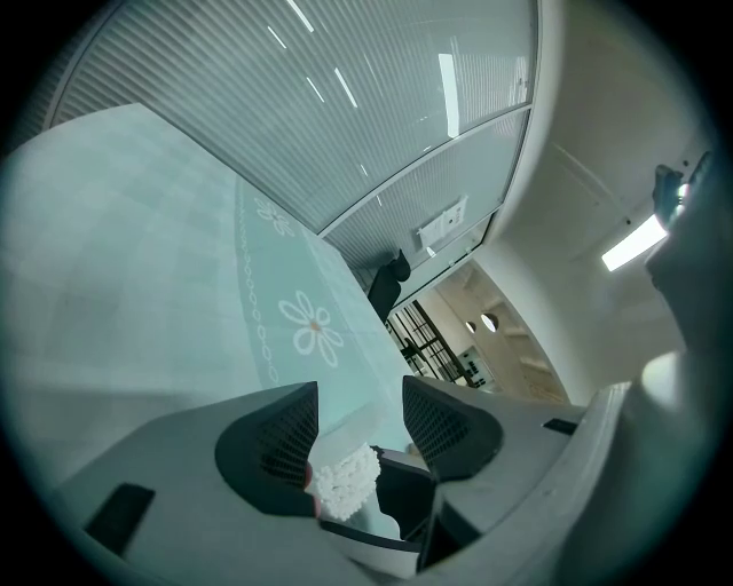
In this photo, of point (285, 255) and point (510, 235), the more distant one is point (510, 235).
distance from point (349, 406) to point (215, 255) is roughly 0.300m
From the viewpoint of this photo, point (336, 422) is 0.200m away.
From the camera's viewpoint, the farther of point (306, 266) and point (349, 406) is point (306, 266).
